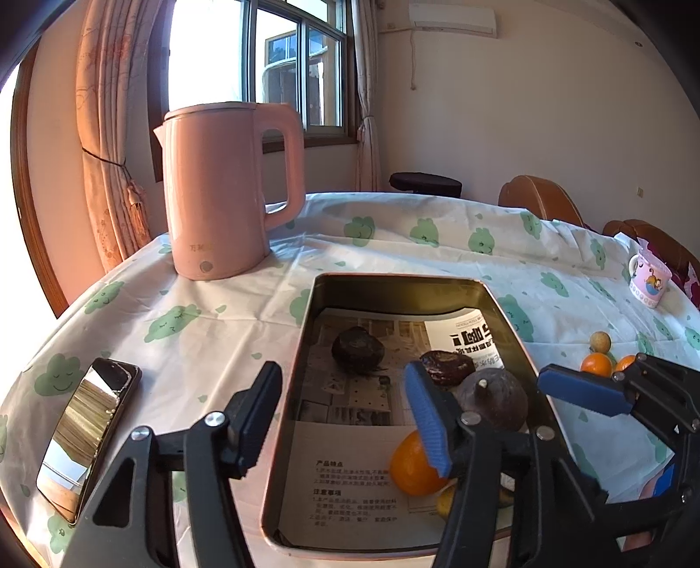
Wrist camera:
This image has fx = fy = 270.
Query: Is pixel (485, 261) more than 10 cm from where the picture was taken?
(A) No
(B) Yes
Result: (B) Yes
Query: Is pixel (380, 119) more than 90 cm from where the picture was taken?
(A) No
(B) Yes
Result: (B) Yes
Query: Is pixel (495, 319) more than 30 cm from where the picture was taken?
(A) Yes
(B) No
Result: (B) No
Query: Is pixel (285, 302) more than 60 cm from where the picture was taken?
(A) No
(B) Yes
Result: (A) No
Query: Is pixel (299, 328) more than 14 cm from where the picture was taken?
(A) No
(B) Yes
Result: (B) Yes
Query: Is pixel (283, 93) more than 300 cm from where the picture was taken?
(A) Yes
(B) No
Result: (B) No
